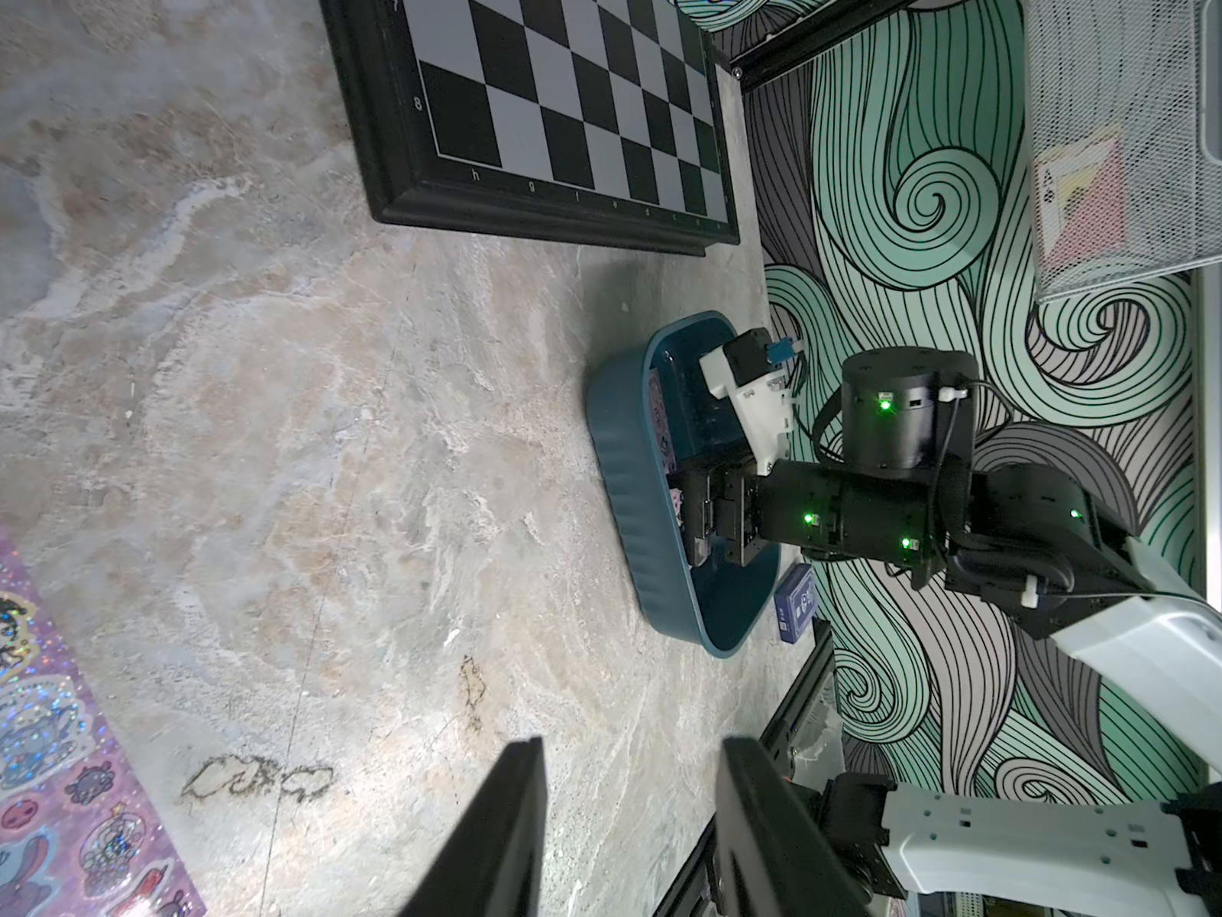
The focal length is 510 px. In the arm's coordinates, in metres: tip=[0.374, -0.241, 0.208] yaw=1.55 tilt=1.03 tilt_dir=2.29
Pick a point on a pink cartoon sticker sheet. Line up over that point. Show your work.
Pink cartoon sticker sheet: pixel (33, 819)
Spot straight below the gripper: (270, 640)
Gap right in the picture ≈ -0.062 m
Gap up in the picture ≈ -0.044 m
Picture right, in the arm's axes = (cos(yaw), sin(yaw)) = (cos(1.55), sin(1.55)) = (0.021, 1.000)
Picture up, in the arm's axes = (-sin(yaw), cos(yaw)) = (-1.000, 0.021)
Move = gap right × picture right + gap up × picture up = -0.062 × (0.021, 1.000) + (-0.044) × (-1.000, 0.021) = (0.043, -0.063) m
New position = tip + move = (0.374, -0.241) + (0.043, -0.063) = (0.417, -0.304) m
Length of the move = √(0.043² + (-0.063)²) = 0.076 m
Lined up already (within 0.02 m)? 0.076 ≥ 0.02, so no
